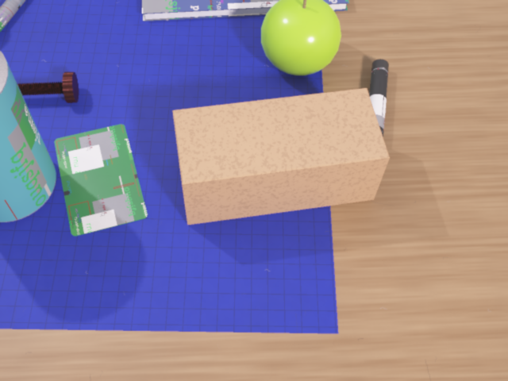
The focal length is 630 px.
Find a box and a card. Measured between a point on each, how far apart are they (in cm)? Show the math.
Box: at (279, 155), depth ≈ 41.2 cm
Card: at (99, 179), depth ≈ 46.5 cm
Gap in the image plane ≈ 13.0 cm
Depth gap = 46.5 - 41.2 = 5.3 cm
Total distance = sqrt(gap in the image plane^2 + depth gap^2) = sqrt(13.0^2 + 5.3^2) = 14.0 cm
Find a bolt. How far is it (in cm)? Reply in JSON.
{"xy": [55, 87], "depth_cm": 48.9}
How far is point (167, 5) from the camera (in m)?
0.545
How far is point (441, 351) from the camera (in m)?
0.408
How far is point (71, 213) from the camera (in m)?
0.450
